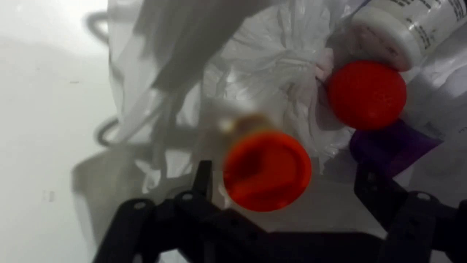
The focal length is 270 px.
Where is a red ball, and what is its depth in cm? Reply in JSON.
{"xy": [366, 94], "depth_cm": 15.7}
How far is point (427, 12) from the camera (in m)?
0.133
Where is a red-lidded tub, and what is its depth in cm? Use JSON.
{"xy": [268, 171], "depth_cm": 15.4}
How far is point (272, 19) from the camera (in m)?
0.167
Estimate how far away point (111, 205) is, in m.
0.211
